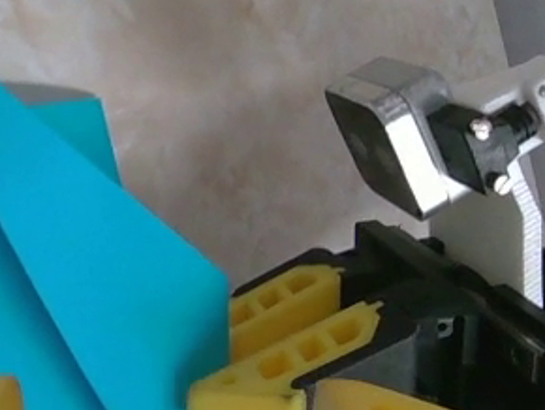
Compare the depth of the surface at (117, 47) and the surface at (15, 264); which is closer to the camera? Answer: surface at (15, 264)
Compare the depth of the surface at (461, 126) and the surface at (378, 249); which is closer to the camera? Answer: surface at (461, 126)
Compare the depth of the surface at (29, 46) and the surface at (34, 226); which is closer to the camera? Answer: surface at (34, 226)
